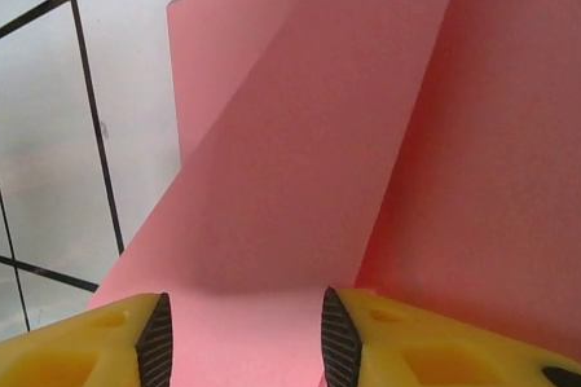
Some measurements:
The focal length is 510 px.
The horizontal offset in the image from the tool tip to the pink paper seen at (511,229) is 1.6 in to the right.
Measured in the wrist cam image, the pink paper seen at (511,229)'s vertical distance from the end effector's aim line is 0.9 in up.
